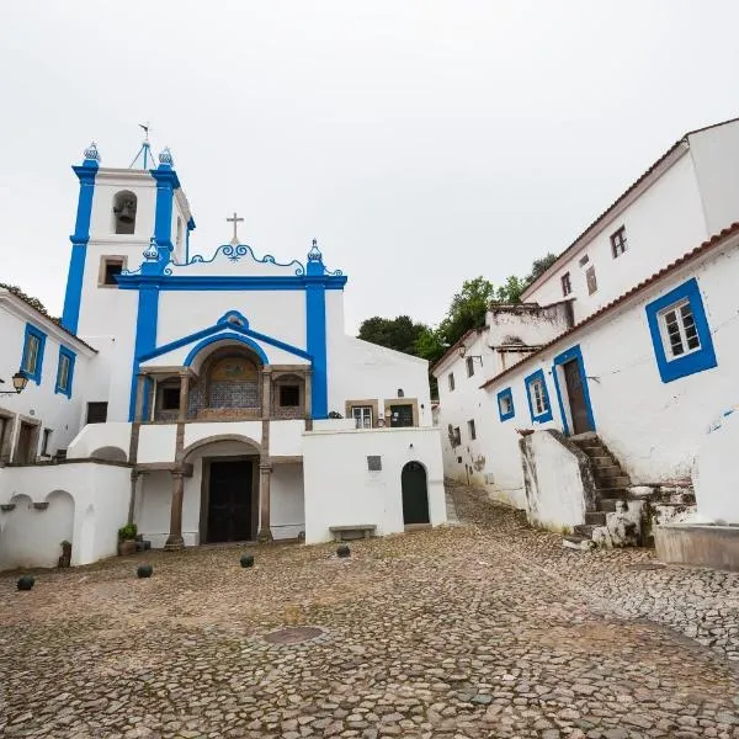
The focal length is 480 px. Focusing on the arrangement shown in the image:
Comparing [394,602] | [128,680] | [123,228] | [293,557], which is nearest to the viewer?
[128,680]

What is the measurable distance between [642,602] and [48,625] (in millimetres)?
8129

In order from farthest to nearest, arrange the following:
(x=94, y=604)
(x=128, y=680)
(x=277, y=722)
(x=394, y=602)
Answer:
1. (x=94, y=604)
2. (x=394, y=602)
3. (x=128, y=680)
4. (x=277, y=722)

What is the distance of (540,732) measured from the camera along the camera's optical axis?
3.22 m

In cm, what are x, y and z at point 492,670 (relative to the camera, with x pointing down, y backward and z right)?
(265, -421, 108)

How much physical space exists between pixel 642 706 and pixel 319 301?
18013mm

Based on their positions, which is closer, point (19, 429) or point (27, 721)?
point (27, 721)

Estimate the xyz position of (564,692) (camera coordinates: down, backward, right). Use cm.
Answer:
(250, -372, 151)

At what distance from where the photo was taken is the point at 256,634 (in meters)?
5.78

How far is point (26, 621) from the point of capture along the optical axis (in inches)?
285

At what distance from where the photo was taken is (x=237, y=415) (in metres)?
17.5

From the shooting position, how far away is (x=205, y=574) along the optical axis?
415 inches

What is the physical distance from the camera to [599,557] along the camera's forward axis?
883cm

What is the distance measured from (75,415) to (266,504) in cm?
863

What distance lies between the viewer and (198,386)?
60.5 ft

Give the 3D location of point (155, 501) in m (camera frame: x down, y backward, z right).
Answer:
(4.72, -17.09, -7.61)

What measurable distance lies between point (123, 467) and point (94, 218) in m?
13.8

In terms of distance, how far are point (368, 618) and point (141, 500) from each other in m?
13.5

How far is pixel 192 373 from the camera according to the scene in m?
17.2

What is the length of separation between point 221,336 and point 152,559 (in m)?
7.59

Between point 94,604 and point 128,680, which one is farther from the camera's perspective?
point 94,604

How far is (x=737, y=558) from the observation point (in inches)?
260

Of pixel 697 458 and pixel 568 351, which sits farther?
pixel 568 351
